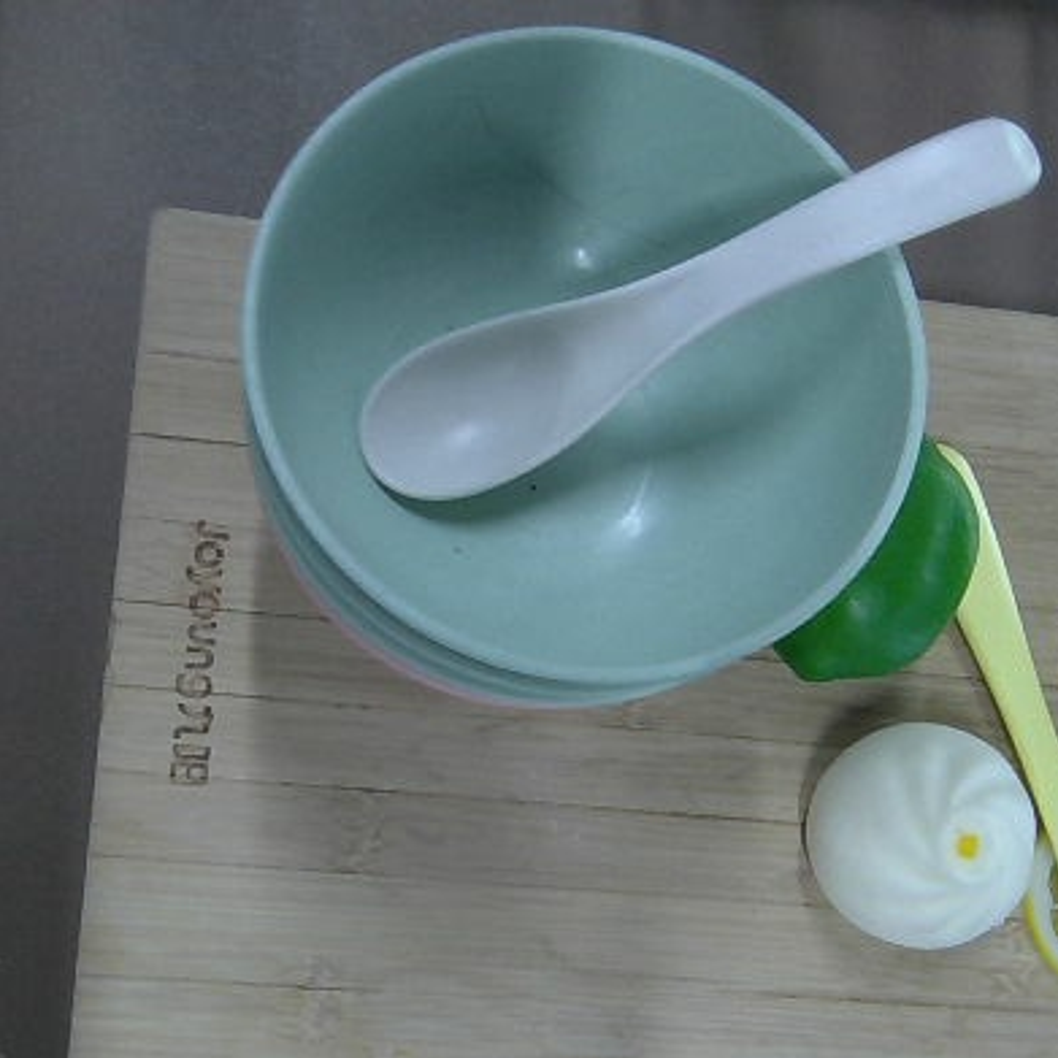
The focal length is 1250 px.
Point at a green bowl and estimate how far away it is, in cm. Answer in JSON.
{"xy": [515, 169], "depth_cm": 28.1}
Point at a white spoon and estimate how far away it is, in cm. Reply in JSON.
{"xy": [485, 404], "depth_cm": 28.3}
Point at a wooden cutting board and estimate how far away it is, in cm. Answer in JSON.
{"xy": [412, 905], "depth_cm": 34.0}
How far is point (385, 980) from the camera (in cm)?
33.8
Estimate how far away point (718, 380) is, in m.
0.295
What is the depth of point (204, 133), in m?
0.354
